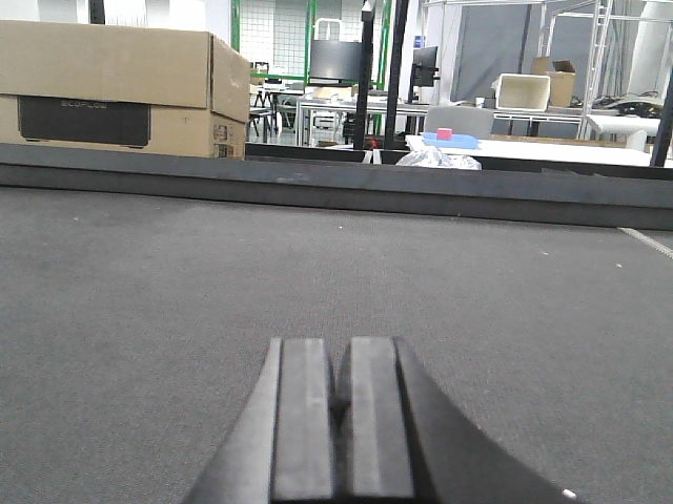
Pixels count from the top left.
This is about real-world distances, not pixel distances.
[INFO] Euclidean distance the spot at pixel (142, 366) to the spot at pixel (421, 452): 39.6 centimetres.
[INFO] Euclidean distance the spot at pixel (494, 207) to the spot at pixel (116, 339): 67.0 centimetres.
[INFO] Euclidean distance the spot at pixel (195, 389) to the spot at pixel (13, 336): 18.9 centimetres.
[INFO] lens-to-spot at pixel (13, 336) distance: 46.2 centimetres.
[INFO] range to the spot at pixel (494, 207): 91.6 centimetres.
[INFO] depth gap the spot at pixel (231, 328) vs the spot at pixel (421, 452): 42.0 centimetres.
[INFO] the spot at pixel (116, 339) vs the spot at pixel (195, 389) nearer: The spot at pixel (195, 389).
